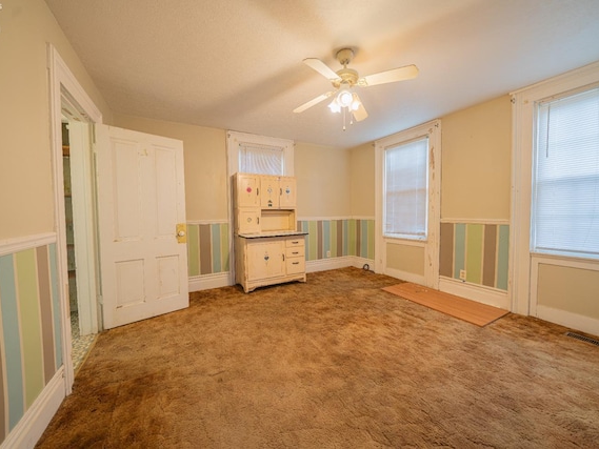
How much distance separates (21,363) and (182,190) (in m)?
2.01

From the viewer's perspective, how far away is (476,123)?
2916 mm

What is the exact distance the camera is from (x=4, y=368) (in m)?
1.01

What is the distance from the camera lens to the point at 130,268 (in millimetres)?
2435

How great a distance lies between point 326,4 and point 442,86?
1.68 metres

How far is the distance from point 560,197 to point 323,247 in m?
3.25

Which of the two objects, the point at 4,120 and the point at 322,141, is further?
the point at 322,141

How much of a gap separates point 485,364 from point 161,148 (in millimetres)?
3716

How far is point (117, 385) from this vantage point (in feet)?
5.15

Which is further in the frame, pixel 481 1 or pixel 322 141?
pixel 322 141

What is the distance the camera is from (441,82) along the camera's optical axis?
2361mm

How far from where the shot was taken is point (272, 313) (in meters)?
2.67

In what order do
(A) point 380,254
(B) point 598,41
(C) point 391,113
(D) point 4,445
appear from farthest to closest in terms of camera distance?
(A) point 380,254 → (C) point 391,113 → (B) point 598,41 → (D) point 4,445

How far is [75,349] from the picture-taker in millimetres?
1993

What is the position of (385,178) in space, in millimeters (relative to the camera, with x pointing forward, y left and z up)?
(4216, -1592, 853)

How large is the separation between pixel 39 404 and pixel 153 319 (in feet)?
4.49

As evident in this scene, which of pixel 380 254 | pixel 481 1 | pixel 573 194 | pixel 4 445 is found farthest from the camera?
pixel 380 254

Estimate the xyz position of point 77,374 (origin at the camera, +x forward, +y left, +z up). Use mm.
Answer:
(1680, 1654, -1121)

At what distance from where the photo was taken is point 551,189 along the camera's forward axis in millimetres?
2416

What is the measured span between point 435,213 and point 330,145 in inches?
92.7

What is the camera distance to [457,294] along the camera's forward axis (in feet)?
10.4

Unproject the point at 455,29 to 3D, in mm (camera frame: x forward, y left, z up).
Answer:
(1679, -1143, 1428)

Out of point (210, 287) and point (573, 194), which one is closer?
point (573, 194)
